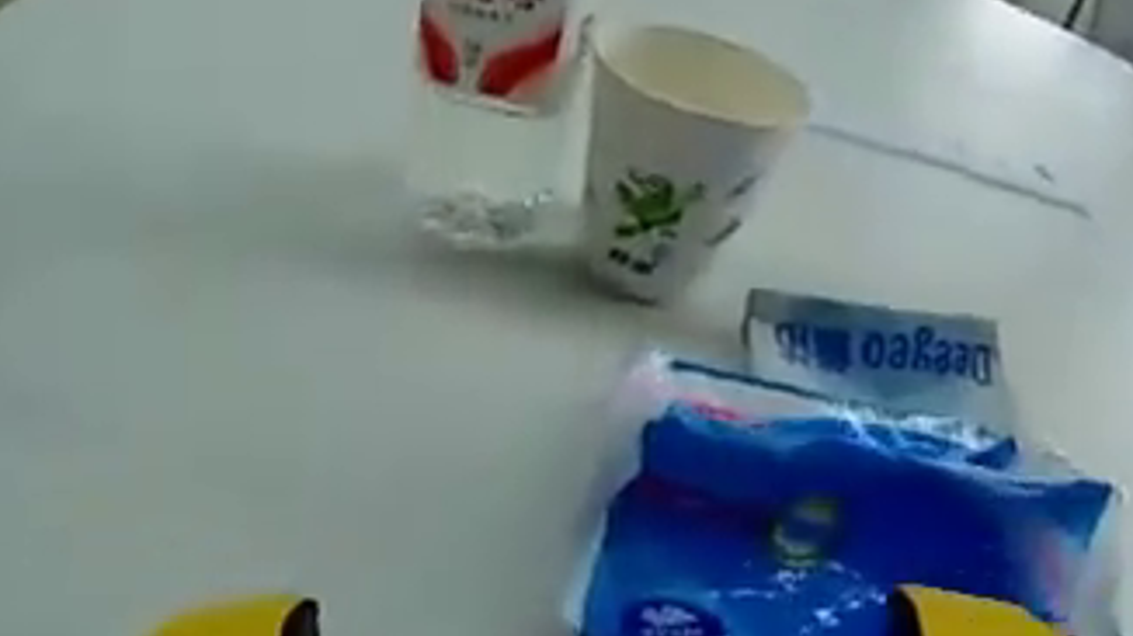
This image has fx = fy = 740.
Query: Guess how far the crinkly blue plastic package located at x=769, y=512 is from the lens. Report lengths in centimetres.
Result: Its depth is about 15.7 centimetres.
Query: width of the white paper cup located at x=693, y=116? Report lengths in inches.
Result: Roughly 2.2 inches.
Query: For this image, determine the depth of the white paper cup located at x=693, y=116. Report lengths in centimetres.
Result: 20.3 centimetres.
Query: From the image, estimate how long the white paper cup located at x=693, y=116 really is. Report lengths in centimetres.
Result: Estimated 8.9 centimetres.
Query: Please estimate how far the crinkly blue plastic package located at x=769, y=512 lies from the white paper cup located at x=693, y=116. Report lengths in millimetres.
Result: Close to 109 millimetres.
